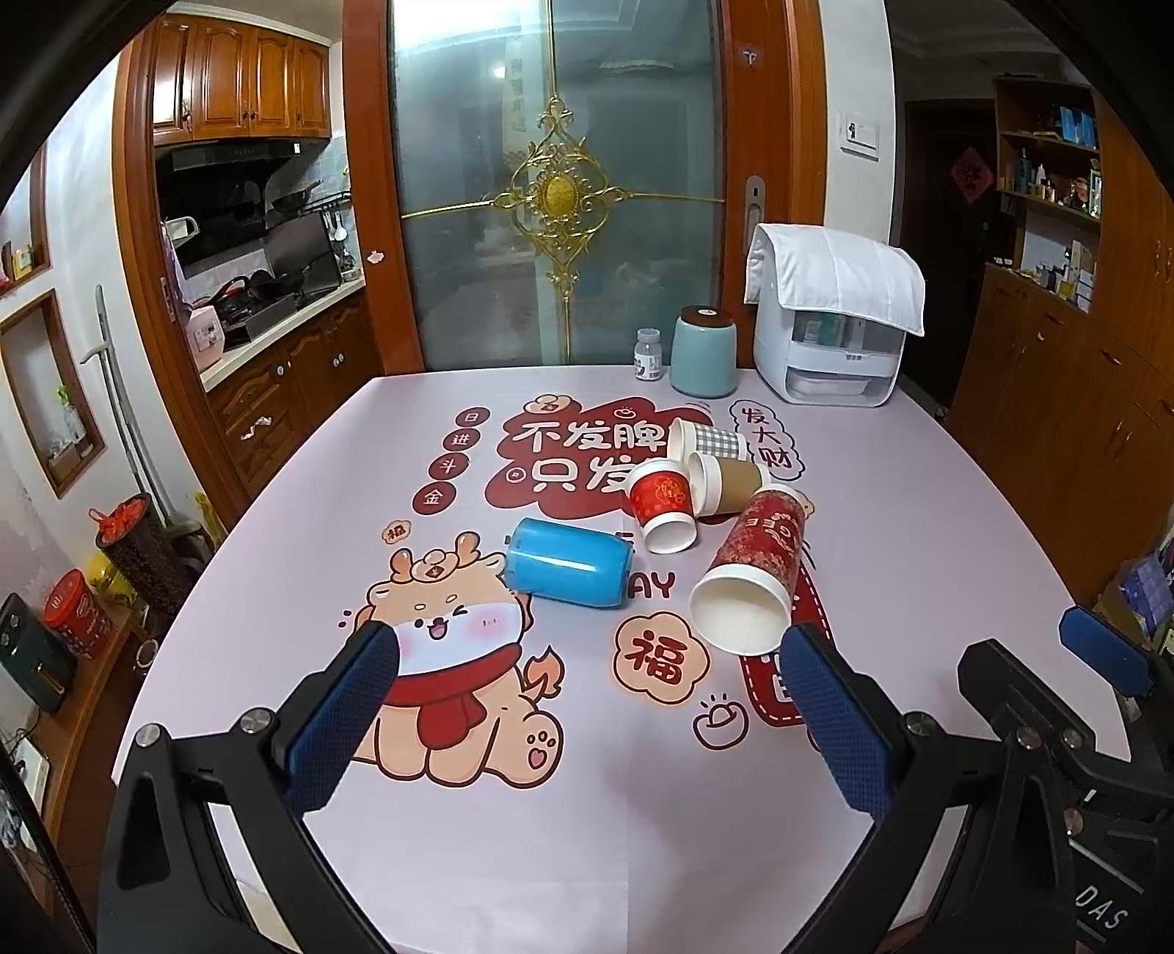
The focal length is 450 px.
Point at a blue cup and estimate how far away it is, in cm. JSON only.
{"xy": [571, 562], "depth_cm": 38.7}
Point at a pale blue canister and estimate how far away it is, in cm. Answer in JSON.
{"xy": [703, 353], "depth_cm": 68.7}
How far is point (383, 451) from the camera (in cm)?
63.9
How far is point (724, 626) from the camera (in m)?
0.365
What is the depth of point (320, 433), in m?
0.703
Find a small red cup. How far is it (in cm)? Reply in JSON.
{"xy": [662, 505], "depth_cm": 43.8}
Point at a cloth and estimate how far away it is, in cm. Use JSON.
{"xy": [841, 274], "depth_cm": 55.4}
